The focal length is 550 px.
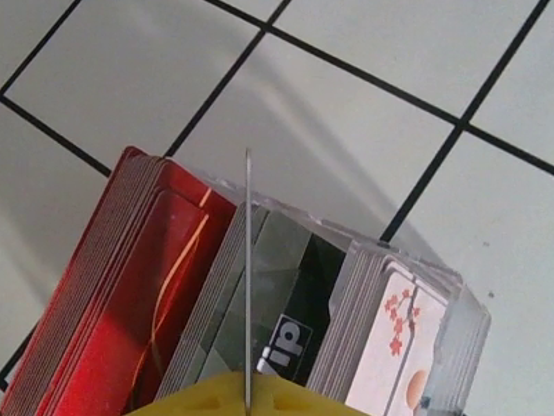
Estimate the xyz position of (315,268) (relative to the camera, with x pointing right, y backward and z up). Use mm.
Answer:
(12, -177, -20)

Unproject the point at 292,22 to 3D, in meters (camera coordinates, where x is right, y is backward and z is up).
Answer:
(0.007, -0.258, 0.087)

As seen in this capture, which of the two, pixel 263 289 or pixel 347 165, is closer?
pixel 263 289

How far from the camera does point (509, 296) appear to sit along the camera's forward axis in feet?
0.684

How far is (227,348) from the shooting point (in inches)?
6.26

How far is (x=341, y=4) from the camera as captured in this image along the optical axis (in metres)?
0.258

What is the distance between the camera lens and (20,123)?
262 millimetres

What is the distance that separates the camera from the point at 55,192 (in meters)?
0.247

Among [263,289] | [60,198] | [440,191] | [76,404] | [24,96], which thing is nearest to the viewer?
[76,404]

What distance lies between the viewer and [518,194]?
0.220 meters

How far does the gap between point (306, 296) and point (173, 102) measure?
124 millimetres

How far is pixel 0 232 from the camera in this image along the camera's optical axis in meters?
0.245

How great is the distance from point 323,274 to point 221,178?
2.99 inches

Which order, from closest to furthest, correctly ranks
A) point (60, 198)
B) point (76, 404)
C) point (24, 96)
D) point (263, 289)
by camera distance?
point (76, 404), point (263, 289), point (60, 198), point (24, 96)

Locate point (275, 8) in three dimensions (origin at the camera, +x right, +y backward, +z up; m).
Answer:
(-0.001, -0.262, 0.095)

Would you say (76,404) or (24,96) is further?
(24,96)

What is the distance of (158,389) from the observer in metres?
0.161

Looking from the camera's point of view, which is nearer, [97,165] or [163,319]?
[163,319]

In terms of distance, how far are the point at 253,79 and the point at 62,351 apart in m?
0.154

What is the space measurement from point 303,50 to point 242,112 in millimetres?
41

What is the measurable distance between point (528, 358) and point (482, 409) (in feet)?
0.081

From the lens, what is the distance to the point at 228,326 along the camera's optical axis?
0.159m

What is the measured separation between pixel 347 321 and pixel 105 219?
76 mm
